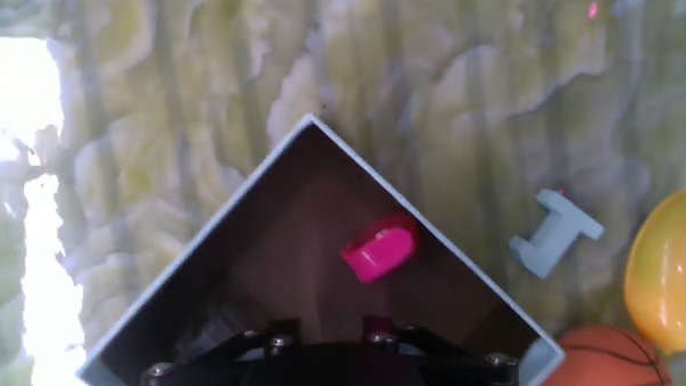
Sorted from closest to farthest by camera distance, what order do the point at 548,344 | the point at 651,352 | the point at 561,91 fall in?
the point at 548,344 < the point at 651,352 < the point at 561,91

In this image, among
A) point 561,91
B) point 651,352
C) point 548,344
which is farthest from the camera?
point 561,91

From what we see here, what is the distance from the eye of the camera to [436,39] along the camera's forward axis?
267mm

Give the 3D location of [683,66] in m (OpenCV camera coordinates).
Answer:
(0.180, -0.067, 0.272)

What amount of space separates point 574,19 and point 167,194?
0.232 m

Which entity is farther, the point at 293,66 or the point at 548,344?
the point at 293,66

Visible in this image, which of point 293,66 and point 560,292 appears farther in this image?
point 560,292

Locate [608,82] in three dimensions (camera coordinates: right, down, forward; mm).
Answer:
(140, -59, 272)

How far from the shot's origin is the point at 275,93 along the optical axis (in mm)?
268

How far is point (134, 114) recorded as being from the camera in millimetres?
267

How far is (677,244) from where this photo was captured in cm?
25.8

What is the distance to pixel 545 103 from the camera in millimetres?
273

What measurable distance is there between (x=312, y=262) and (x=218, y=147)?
8.0 centimetres

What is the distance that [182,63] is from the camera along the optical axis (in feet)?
0.868

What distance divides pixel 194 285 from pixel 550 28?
0.232m

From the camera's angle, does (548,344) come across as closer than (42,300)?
Yes

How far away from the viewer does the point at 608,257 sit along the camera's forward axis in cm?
28.5

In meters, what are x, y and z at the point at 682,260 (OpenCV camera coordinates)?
(0.168, 0.033, 0.256)

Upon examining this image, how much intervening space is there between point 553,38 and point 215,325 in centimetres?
23.6

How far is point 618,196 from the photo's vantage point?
0.281 m

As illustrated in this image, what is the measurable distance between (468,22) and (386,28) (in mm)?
43

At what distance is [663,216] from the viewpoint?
0.263m

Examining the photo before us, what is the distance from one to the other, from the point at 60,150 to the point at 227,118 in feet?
0.291
